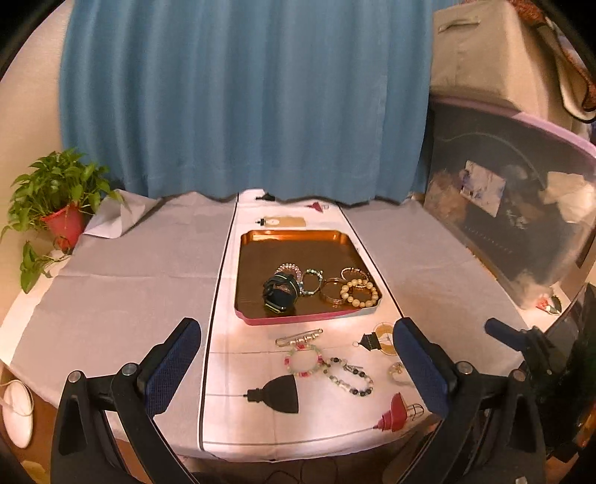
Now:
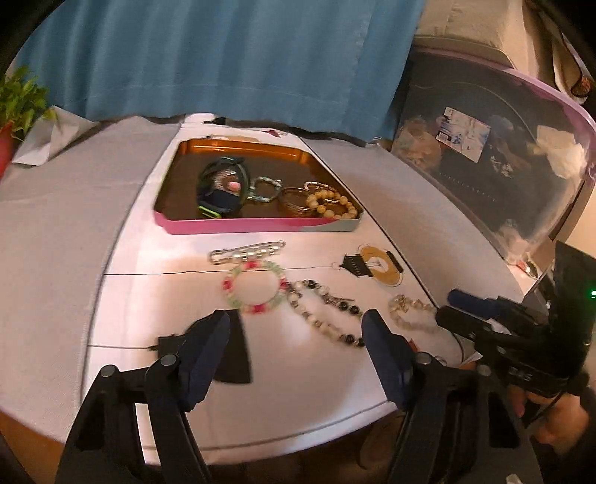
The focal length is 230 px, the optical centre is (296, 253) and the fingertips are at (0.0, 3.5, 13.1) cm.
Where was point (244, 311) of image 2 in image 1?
[296, 376]
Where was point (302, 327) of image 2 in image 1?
[329, 385]
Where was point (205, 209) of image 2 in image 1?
[270, 306]
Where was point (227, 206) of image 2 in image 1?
[285, 305]
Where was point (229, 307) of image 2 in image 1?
[288, 373]
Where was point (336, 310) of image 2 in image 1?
[350, 374]
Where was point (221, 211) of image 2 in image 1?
[281, 308]
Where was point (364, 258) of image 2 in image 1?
[377, 335]
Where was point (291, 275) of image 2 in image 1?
[325, 353]
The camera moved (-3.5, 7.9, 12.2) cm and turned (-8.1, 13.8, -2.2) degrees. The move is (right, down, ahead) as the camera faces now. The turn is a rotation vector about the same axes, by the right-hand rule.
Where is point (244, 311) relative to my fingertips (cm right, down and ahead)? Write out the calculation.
Same point in image 1: (296, 376)
Lens distortion: too large to triangulate
Estimated depth ≈ 16.4 cm
Right of the camera ≈ -3.8 cm
Down from the camera ≈ 4.3 cm
Offset = (right, down, depth) - fingertips = (-3.8, 4.3, 16.4) - (0.0, 3.5, 13.1) = (-3.8, 0.8, 3.3) cm
Is that point where the fingertips would close? no
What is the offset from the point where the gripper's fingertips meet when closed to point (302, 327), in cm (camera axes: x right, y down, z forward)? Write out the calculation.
Same point in image 1: (329, 385)
Lens distortion: too large to triangulate
Estimated depth ≈ 16.6 cm
Right of the camera ≈ 0.5 cm
Down from the camera ≈ 5.6 cm
Offset = (right, down, depth) - fingertips = (0.5, 5.6, 16.6) - (0.0, 3.5, 13.1) = (0.5, 2.1, 3.5) cm
Is that point where the fingertips would close? no
